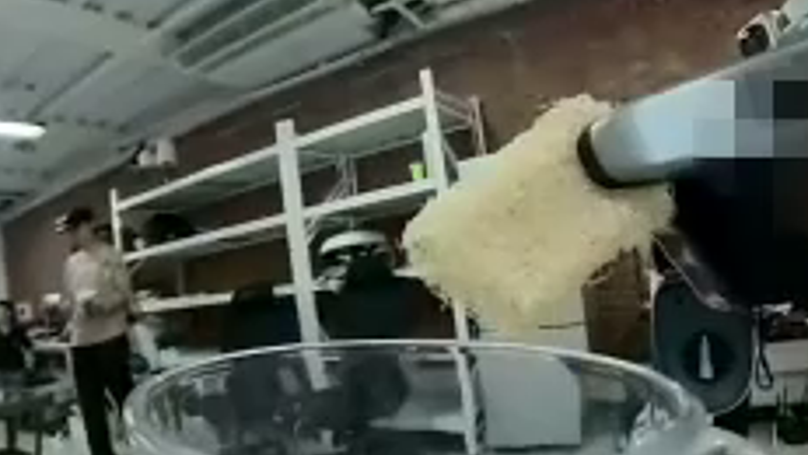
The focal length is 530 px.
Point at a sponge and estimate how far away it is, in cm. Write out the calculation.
Location: (508, 239)
Edges: (490, 162), (582, 285)
Size in pixels = √((582 − 490)² + (285 − 162)²) = 154 px
Physical size ≈ 5.0 cm
Distance from the camera = focal length × physical size / size in pixels = 530 × 5.0 / 154 = 17.2 cm
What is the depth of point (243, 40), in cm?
314.5
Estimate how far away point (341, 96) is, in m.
3.657
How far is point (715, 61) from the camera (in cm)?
252.9
